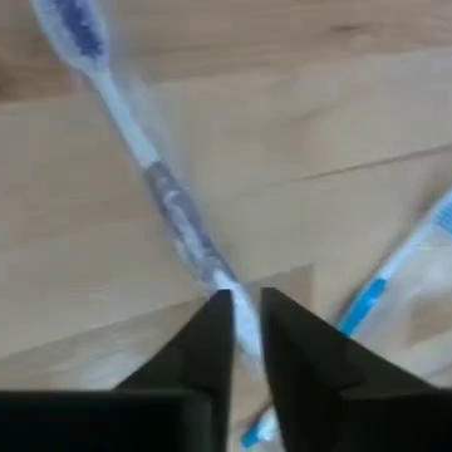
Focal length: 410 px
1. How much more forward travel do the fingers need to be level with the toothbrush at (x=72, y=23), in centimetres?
~2.8 centimetres.
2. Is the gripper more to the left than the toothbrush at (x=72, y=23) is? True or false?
False.
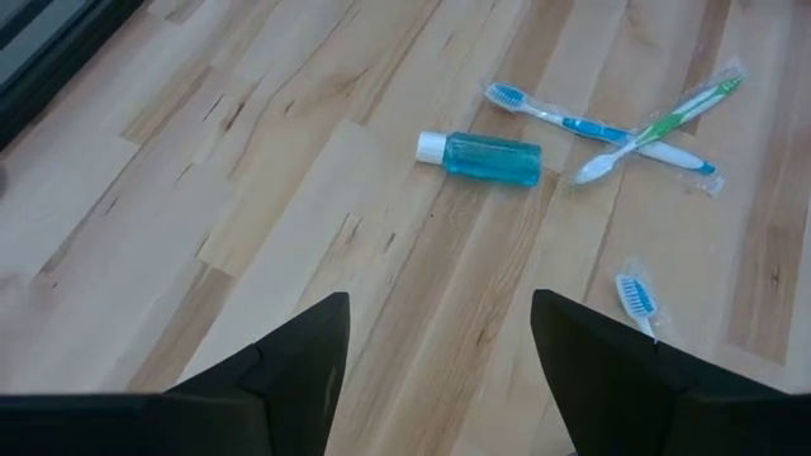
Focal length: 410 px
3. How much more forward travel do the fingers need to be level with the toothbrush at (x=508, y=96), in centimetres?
~23.9 centimetres.
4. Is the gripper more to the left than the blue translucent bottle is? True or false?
True.
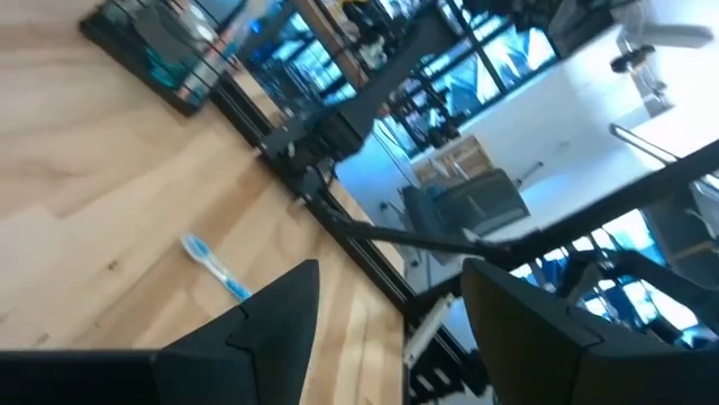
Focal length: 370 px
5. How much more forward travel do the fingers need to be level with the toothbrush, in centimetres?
~24.7 centimetres.
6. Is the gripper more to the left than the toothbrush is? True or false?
False.
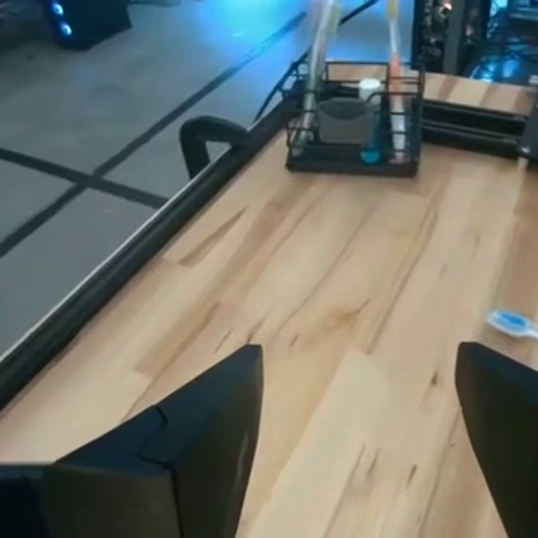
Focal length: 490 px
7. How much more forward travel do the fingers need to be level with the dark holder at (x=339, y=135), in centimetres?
~42.6 centimetres.
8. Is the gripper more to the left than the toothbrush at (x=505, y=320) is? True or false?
True.
